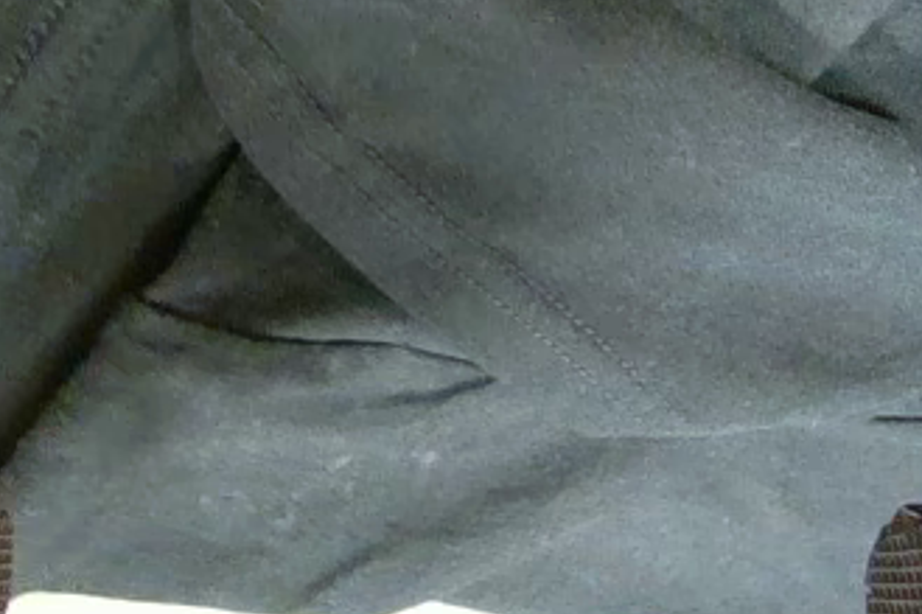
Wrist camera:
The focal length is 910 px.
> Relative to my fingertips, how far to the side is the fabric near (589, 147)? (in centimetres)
Right 2.7 centimetres.
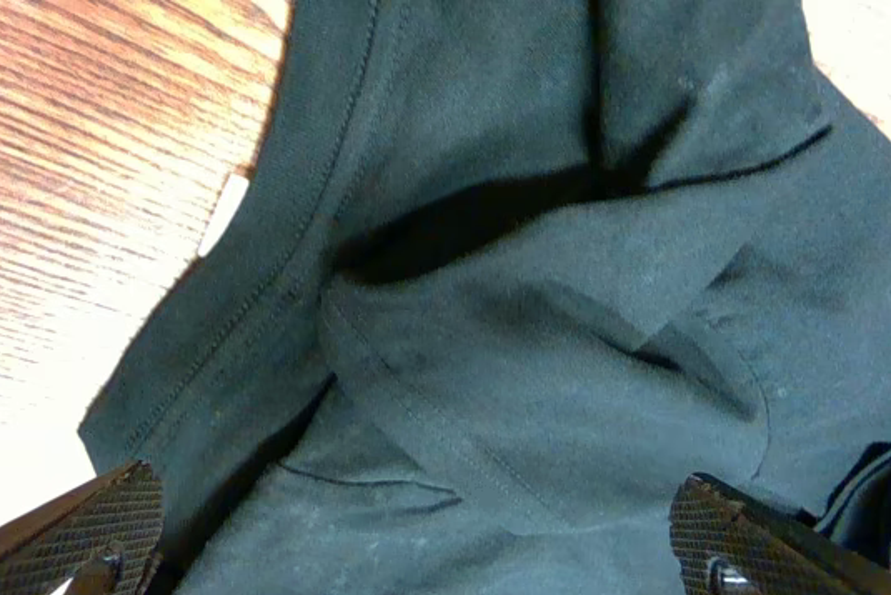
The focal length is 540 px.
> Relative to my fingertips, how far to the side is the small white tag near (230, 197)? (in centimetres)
Left 5.3 centimetres.
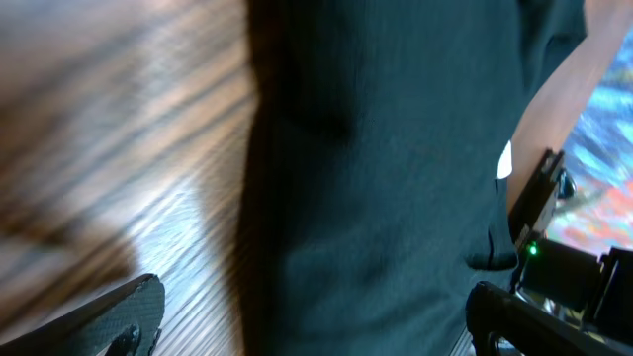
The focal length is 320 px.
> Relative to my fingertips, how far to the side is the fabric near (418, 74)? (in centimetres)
Right 3.8 centimetres.
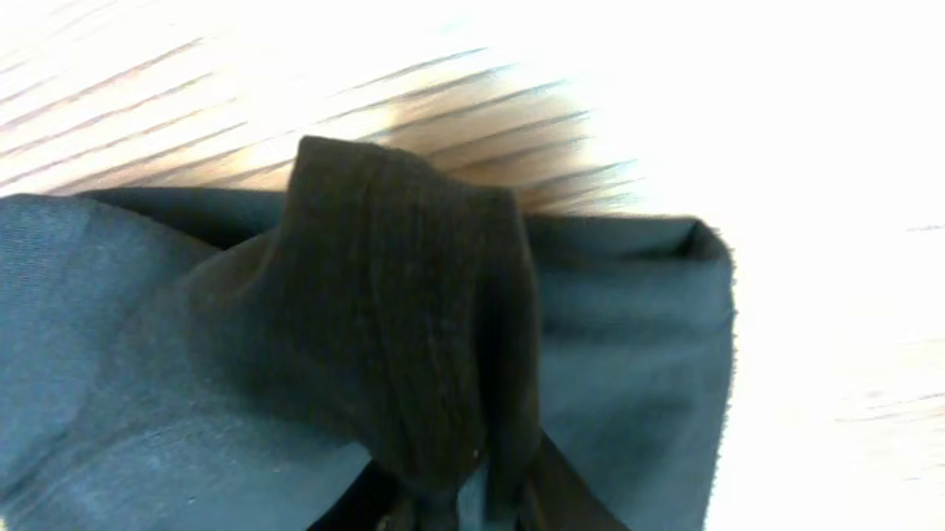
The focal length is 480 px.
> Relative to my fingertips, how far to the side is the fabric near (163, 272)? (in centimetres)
Left 8.7 centimetres.
